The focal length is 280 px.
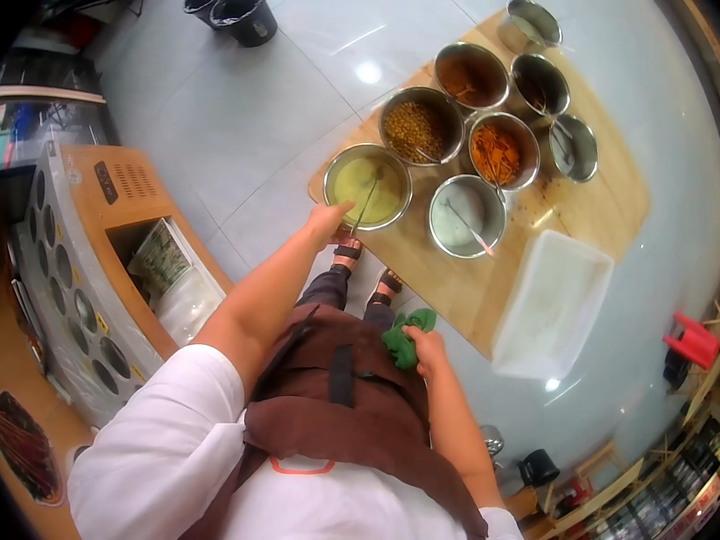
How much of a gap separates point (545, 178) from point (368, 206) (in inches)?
17.21

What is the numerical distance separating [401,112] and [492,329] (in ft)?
1.831

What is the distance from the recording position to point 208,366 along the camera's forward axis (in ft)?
0.654

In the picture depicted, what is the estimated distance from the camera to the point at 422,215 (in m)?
0.576

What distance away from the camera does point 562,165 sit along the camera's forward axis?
0.510 metres

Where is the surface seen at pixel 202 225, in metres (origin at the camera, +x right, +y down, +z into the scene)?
(-0.703, -0.199, 1.090)

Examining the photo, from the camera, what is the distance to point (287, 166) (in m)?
1.021

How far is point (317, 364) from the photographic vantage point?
1.360ft

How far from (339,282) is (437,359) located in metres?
0.617

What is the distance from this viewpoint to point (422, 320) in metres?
0.501

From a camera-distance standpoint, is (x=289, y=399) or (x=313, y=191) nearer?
(x=289, y=399)

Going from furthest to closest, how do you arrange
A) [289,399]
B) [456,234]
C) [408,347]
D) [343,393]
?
[456,234] > [408,347] > [343,393] > [289,399]

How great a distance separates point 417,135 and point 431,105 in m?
0.077

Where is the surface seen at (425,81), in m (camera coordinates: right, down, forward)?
(0.142, -0.421, 0.503)

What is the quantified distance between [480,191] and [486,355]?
1.445 feet

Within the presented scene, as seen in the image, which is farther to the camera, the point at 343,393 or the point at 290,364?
the point at 290,364

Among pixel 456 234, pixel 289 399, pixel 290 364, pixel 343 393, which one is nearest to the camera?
pixel 289 399

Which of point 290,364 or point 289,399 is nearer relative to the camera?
point 289,399

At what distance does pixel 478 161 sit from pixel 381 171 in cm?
20.8

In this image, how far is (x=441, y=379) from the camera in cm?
41.8

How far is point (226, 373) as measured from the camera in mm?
212

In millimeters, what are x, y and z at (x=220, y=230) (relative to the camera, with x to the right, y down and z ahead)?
(-612, -171, 1101)

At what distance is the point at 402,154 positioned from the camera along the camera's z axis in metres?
0.529
